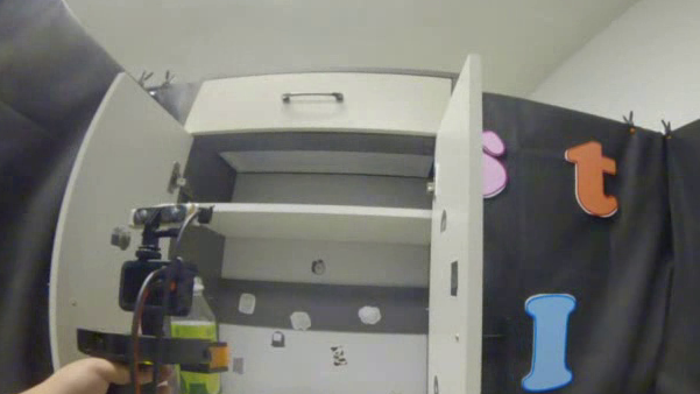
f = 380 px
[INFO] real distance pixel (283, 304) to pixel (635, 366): 105 cm
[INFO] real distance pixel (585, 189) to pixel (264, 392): 111 cm
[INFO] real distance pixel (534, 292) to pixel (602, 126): 72 cm
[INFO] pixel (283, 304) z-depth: 85 cm
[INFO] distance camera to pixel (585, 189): 97 cm
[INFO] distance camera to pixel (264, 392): 78 cm
